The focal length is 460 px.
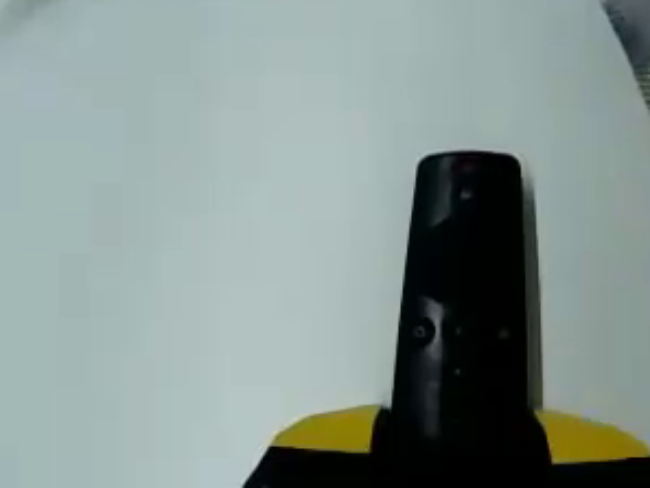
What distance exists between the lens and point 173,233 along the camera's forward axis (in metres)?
0.190

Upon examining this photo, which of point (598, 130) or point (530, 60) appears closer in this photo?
point (598, 130)

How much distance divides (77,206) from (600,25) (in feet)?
0.964

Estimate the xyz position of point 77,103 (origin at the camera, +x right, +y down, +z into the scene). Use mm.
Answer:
(-172, -82, 269)

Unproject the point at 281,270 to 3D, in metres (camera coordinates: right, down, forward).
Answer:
(-0.016, 0.010, 0.168)

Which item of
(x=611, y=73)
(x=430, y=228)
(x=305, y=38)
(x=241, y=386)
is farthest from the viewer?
(x=305, y=38)

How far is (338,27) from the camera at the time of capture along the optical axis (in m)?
0.237

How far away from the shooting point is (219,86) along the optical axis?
233 millimetres

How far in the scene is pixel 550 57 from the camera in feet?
0.620

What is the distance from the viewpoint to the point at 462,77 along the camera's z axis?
0.195 meters

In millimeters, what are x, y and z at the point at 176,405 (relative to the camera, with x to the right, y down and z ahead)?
(-56, 57, 152)

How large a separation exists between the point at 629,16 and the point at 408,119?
13.7cm

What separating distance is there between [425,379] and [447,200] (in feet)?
0.167

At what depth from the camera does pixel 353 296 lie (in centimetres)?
15.5

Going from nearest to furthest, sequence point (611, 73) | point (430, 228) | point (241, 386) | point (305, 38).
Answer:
point (430, 228)
point (241, 386)
point (611, 73)
point (305, 38)

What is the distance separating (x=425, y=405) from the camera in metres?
0.107

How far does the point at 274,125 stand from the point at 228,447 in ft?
0.446

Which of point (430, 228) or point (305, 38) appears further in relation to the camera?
point (305, 38)

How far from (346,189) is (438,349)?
0.273 feet

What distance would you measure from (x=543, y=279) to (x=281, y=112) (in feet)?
0.451

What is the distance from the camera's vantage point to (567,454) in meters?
0.079

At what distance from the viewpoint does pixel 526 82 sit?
0.606 ft
